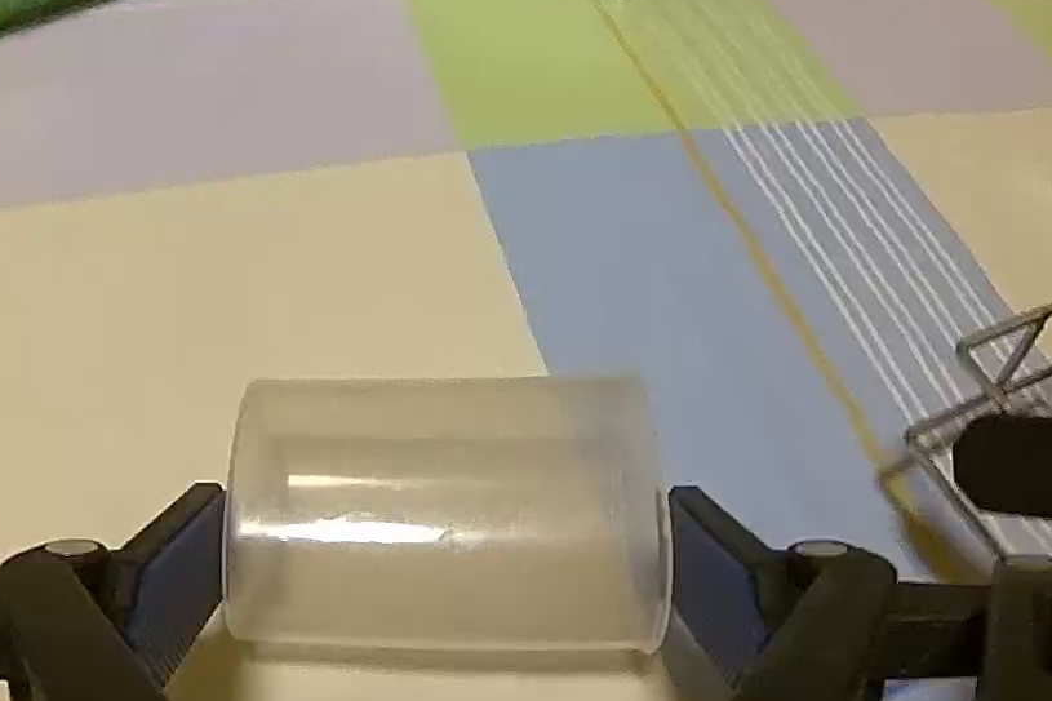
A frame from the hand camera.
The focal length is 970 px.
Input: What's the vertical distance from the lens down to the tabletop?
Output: 16.5 cm
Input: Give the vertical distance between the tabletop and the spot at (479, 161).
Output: 0.0 cm
